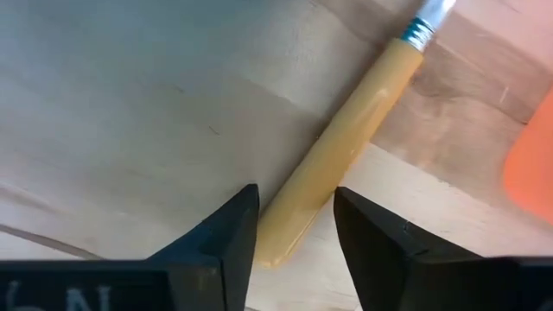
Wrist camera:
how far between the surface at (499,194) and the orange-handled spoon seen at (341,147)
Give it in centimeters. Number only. 7.7
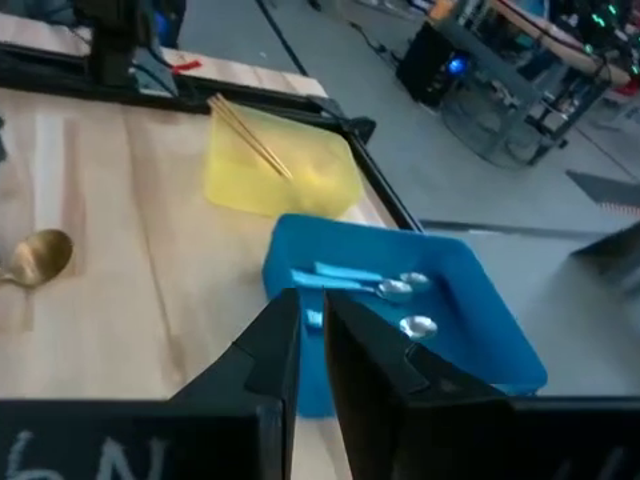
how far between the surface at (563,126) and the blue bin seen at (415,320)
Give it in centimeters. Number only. 357.0
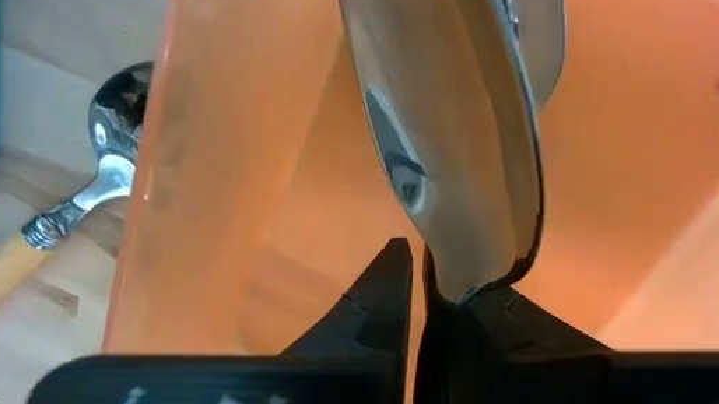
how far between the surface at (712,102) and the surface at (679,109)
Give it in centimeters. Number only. 0.8
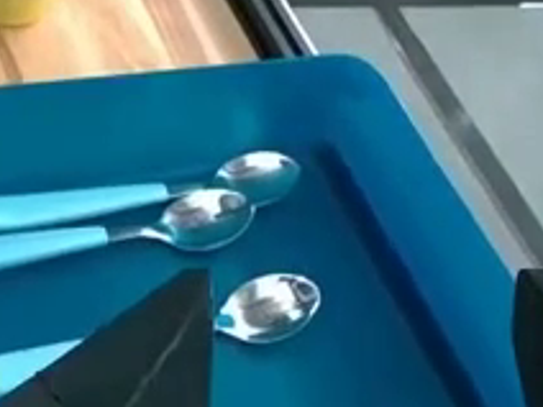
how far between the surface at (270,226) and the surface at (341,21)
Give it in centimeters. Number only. 157.3
